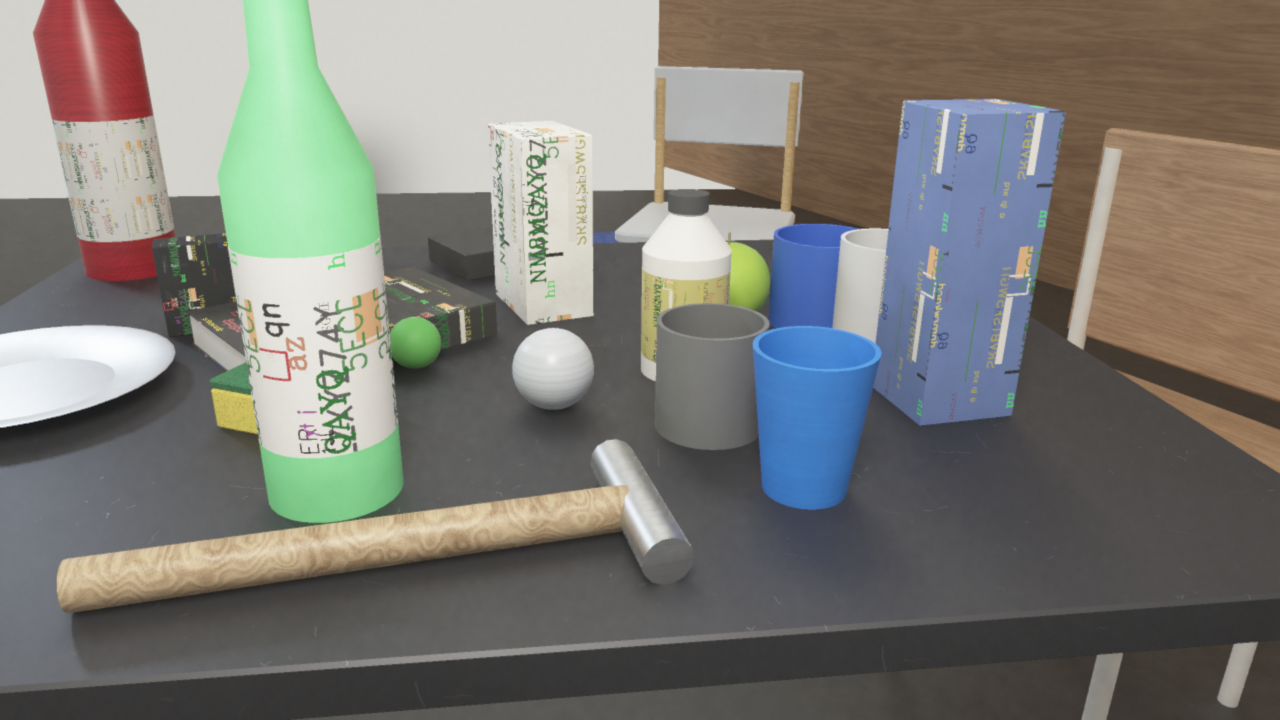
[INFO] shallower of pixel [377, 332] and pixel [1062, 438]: pixel [377, 332]
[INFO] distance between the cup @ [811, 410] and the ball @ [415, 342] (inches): 13
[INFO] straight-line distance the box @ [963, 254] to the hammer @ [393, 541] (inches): 15
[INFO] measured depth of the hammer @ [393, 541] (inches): 18
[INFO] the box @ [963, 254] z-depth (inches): 23
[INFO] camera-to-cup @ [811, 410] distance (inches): 19
